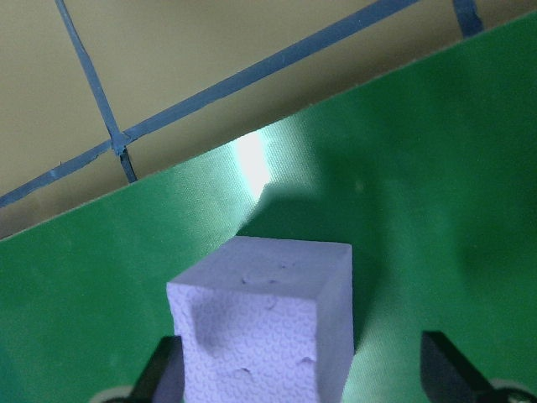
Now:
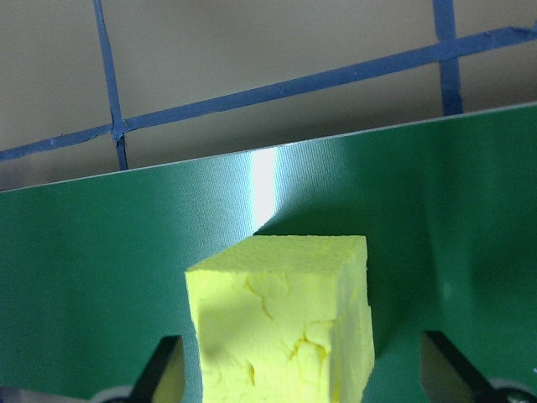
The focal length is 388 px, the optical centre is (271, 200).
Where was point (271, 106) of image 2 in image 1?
[275, 78]
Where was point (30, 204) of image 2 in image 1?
[49, 239]
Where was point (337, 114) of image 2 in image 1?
[349, 69]
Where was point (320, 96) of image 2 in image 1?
[326, 55]
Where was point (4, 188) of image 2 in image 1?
[14, 233]
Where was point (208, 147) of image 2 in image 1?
[218, 138]
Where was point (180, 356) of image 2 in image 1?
on the gripper
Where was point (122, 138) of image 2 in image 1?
[125, 151]
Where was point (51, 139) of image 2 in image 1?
[51, 171]
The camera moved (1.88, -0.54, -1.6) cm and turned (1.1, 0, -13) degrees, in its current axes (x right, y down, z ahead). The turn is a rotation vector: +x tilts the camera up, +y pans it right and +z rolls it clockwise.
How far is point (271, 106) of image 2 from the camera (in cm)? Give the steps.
Same point in image 1: (275, 78)
Lens distortion: small
With the camera's turn undone = (275, 78) rotated by (-1.1, 0, 13) degrees = (301, 90)
Disparity in x = 301 − 271 = 30 px
Pixels from centre = 301 − 271 = 30 px
Depth = (focal length × move right − pixels from centre × move ahead) ÷ disparity = (388 × 1.88 − 30 × (-1.6)) ÷ 30 = (729.44 − (-48)) ÷ 30 = 777.44 ÷ 30 = 25.9 cm
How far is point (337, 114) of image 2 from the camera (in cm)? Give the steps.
Same point in image 1: (349, 69)
Lens distortion: small
With the camera's turn undone = (349, 69) rotated by (-1.1, 0, 13) degrees = (375, 98)
Disparity in x = 375 − 337 = 38 px
Pixels from centre = 375 − 271 = 104 px
Depth = (focal length × move right − pixels from centre × move ahead) ÷ disparity = (388 × 1.88 − 104 × (-1.6)) ÷ 38 = (729.44 − (-166.4)) ÷ 38 = 895.84 ÷ 38 = 23.6 cm
